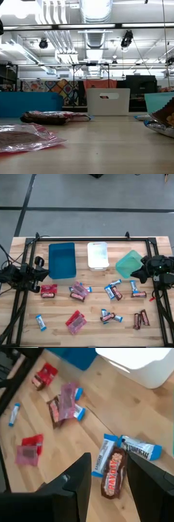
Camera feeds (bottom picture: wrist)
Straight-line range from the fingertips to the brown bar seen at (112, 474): 17.7 centimeters.
